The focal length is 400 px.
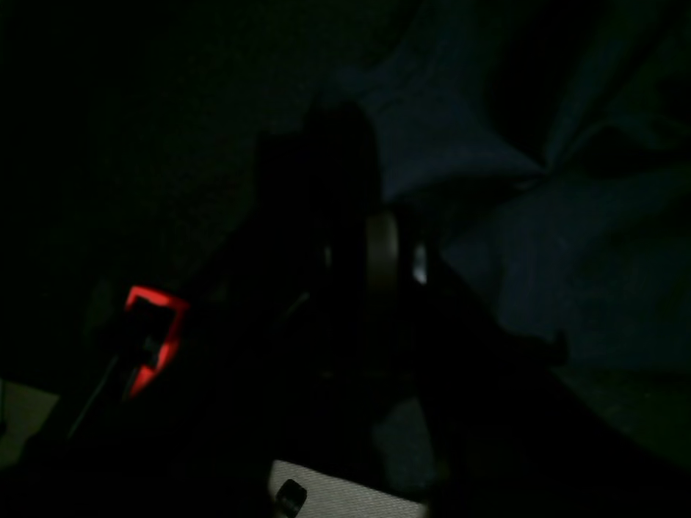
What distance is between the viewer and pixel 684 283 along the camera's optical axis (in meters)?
0.15

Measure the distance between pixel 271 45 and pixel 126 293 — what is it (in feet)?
0.46

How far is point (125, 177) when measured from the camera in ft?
0.68

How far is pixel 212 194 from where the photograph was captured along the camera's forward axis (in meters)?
0.20

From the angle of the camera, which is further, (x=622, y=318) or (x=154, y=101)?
(x=154, y=101)

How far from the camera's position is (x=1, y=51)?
23.1cm

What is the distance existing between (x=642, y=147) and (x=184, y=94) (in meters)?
0.20

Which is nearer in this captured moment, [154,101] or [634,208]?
[634,208]

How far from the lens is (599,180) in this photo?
149 millimetres

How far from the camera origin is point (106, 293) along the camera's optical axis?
0.21 m

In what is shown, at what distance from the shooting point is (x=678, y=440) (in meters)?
0.15

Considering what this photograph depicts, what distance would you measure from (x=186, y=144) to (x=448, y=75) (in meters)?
0.13

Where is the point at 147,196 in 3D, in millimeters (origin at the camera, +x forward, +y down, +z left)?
(204, -31, 99)

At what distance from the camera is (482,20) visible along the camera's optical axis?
170mm

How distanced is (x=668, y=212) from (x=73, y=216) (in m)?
0.27

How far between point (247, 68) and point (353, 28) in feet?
0.18

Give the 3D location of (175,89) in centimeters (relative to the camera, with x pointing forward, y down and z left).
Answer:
(20.4, -8.5, 8.5)

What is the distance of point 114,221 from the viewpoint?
0.681 ft

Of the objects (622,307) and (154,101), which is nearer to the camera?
(622,307)

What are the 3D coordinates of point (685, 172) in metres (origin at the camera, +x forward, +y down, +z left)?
(0.144, -0.033, -0.129)

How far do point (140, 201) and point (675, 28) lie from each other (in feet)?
0.82
